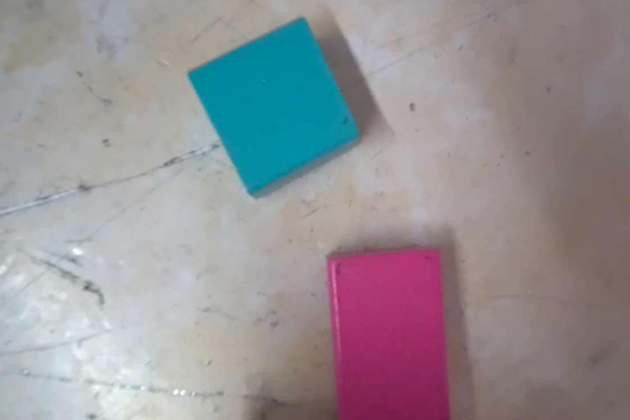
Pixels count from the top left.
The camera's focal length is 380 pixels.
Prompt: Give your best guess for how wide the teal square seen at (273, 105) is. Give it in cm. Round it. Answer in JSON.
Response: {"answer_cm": 3}

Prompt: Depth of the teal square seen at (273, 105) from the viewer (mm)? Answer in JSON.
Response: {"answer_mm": 89}

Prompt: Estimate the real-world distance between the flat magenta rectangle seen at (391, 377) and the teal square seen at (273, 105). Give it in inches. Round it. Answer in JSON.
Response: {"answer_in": 3}

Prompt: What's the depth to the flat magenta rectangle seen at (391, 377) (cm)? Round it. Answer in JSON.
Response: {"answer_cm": 10}

